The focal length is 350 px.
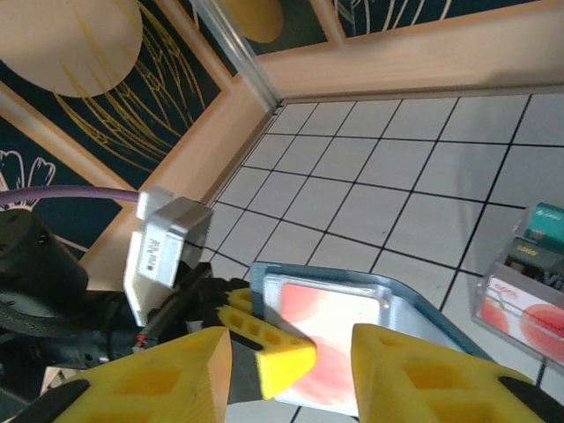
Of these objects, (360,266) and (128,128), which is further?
(128,128)

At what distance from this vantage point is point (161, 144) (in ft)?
2.433

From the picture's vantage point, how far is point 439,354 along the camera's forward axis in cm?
7.1

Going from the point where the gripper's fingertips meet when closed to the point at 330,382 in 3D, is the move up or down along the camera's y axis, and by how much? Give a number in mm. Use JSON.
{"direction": "down", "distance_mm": 67}

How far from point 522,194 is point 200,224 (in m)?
0.406

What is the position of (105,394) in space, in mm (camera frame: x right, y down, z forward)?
(-31, 31, 60)

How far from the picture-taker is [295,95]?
85.9cm

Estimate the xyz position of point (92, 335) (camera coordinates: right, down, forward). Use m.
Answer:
(-0.121, 0.077, 0.221)

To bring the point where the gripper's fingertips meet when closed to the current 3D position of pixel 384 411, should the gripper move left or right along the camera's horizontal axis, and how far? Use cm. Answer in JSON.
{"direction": "right", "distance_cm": 1.7}

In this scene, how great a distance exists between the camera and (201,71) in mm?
775

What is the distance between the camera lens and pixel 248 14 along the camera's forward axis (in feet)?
2.403

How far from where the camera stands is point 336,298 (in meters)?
0.192

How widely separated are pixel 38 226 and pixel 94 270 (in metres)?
0.547

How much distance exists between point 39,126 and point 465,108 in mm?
705

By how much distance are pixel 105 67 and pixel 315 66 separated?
0.416 m

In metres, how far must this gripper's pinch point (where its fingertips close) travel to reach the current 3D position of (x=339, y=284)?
0.102

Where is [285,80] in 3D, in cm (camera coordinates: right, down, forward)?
(1.0, -32.3, 83.4)

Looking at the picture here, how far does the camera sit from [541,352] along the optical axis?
315 mm

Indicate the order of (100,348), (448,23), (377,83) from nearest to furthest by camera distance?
(100,348)
(448,23)
(377,83)

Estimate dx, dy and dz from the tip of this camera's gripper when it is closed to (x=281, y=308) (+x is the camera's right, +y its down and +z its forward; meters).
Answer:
(-0.002, 0.021, 0.113)

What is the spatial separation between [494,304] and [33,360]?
395mm

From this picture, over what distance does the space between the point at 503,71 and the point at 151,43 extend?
0.634 meters

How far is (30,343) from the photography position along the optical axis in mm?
237

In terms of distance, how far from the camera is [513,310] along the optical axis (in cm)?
32.4

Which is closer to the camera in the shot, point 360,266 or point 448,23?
point 360,266

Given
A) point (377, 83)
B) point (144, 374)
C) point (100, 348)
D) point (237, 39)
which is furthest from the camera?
point (237, 39)

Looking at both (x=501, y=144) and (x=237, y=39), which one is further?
(x=237, y=39)
